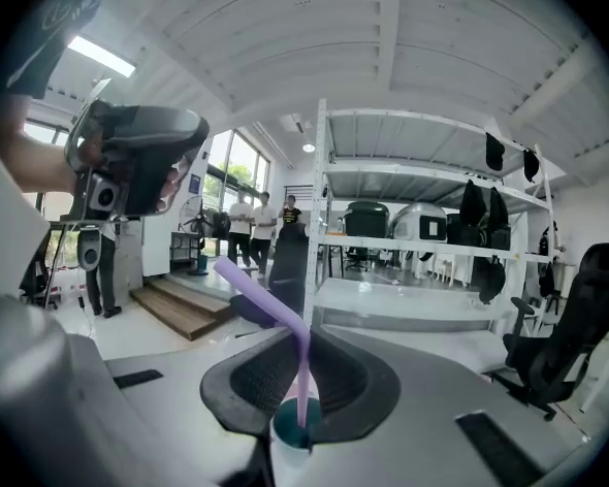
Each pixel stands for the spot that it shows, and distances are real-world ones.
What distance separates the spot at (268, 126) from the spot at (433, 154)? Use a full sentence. From the spot at (268, 126) to the spot at (433, 154) it is 503 centimeters.
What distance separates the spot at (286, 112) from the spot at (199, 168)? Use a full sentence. From the spot at (286, 112) to the spot at (199, 168) it is 261 centimeters.
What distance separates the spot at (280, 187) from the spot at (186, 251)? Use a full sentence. From the spot at (280, 187) to the spot at (186, 251) it is 436 centimeters.
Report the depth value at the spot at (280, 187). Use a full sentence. The distance from the camera to the spot at (280, 187) is 611 centimeters.
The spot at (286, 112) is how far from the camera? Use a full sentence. From the lens, the spot at (286, 112) is about 162 centimeters away.
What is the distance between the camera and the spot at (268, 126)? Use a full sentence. The z-distance from the camera to the spot at (268, 126) is 435 centimeters.
